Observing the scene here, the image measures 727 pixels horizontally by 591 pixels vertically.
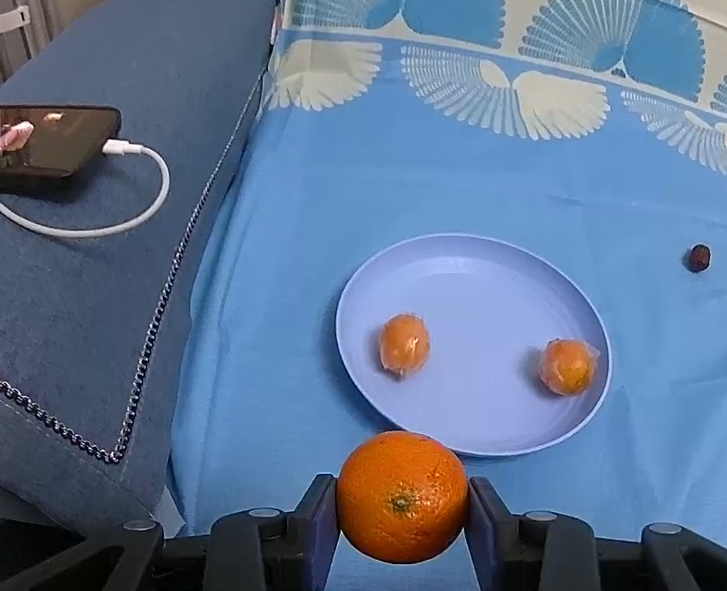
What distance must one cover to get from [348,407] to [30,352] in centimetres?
20.7

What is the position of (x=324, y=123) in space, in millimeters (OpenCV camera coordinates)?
(-45, -191, 615)

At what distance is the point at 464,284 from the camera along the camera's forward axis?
1.471 ft

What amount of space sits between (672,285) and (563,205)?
0.444 feet

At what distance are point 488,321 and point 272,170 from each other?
0.258 meters

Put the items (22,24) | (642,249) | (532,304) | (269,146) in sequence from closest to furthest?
(532,304), (642,249), (269,146), (22,24)

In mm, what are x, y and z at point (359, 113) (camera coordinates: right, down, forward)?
(-6, -208, 632)

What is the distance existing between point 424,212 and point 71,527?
0.393 m

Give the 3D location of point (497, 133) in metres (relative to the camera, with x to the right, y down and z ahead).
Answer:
(0.149, -0.186, 0.619)

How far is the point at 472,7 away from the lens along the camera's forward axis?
2.153ft

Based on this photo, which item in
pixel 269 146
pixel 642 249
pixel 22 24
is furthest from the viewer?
pixel 22 24

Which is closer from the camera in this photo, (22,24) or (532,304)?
(532,304)

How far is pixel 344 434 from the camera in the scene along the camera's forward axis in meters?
0.360

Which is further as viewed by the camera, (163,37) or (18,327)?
(163,37)

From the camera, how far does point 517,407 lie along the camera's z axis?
0.376 meters

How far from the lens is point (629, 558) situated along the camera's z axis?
88 millimetres

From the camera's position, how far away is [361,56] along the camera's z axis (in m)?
0.683

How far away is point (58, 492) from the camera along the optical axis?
9.17 inches

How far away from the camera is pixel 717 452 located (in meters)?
0.347

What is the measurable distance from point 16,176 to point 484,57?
1.964 feet

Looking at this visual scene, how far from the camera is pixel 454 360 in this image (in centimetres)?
40.2

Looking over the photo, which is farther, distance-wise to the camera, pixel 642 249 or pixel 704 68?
pixel 704 68

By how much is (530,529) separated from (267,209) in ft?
1.434
